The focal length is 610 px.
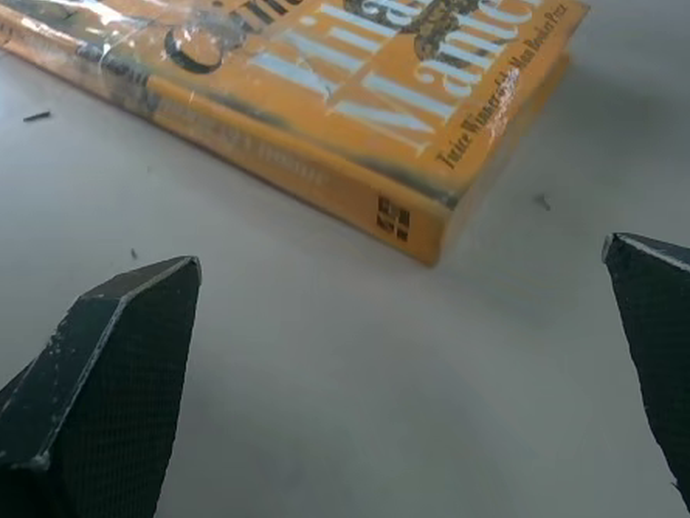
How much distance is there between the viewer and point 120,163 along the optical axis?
0.210 m

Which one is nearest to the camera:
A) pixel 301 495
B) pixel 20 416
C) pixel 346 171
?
pixel 20 416

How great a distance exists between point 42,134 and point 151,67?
0.151ft

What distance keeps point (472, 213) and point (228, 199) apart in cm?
8.1

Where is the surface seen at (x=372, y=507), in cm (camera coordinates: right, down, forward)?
(0.6, 5.5, 13.9)

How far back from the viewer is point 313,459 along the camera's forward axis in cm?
14.4

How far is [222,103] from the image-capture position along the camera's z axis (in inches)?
7.84

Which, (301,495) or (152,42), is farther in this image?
(152,42)

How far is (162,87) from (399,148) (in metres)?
0.084

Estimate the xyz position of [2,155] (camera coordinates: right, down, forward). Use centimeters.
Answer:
(-11.7, -3.5, 20.7)

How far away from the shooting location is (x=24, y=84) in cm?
23.2

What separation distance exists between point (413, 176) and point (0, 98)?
0.522 feet

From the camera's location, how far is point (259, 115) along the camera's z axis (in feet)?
0.641

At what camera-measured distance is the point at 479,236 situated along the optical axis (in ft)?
0.673

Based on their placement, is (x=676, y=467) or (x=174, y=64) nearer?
(x=676, y=467)

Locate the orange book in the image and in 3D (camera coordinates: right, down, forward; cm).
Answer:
(269, 34), at (-2.8, -8.3, 22.5)

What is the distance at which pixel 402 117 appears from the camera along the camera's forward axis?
200 mm

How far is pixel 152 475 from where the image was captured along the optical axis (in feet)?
0.255
